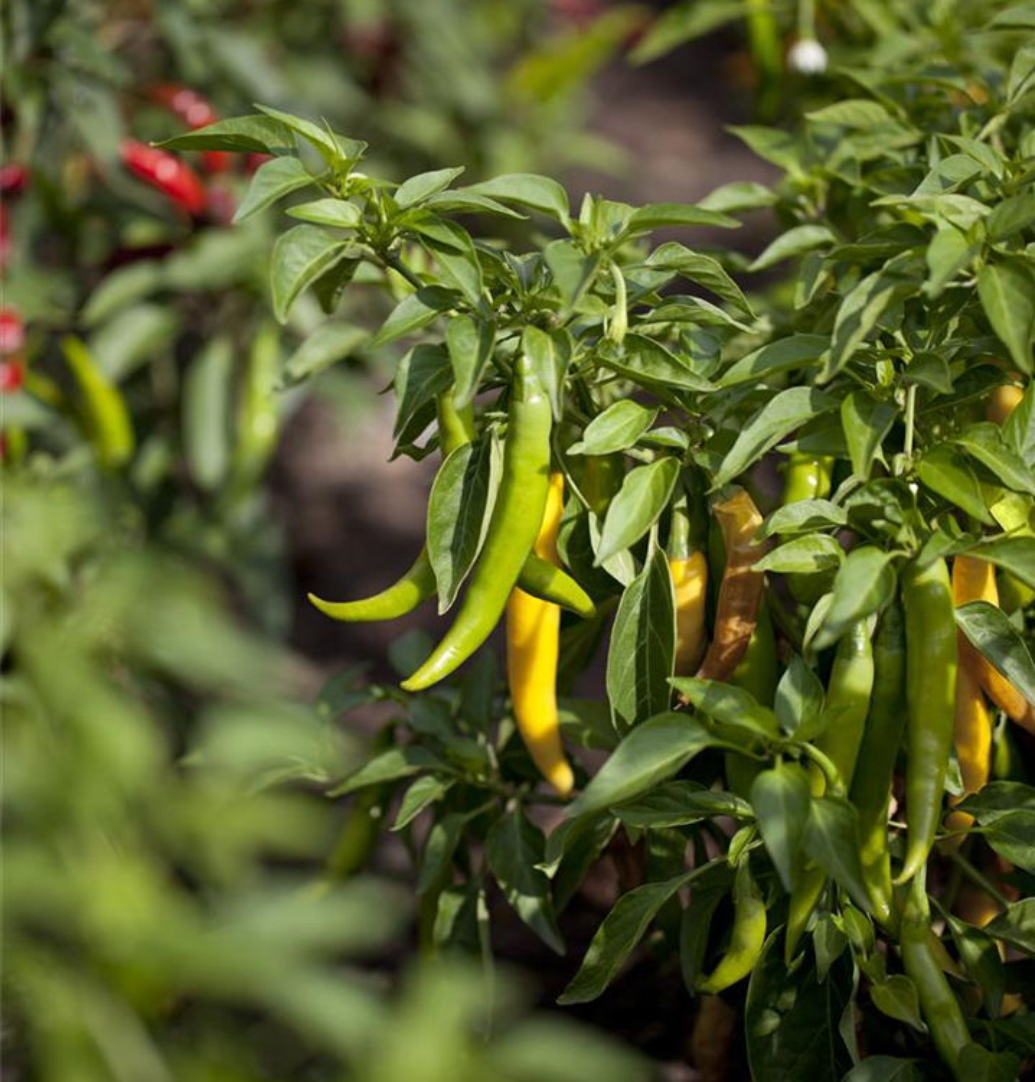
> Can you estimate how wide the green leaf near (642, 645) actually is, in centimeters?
Something like 2.3 centimeters.
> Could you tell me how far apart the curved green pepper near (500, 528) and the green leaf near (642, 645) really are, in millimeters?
Just about 70 millimeters.
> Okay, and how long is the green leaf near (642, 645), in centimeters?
Maybe 6.5 centimeters.
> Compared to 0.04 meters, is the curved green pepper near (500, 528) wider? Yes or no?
No.
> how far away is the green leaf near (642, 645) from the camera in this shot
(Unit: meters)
Approximately 0.749 meters.
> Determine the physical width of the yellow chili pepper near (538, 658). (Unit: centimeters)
It's about 1.7 centimeters across.
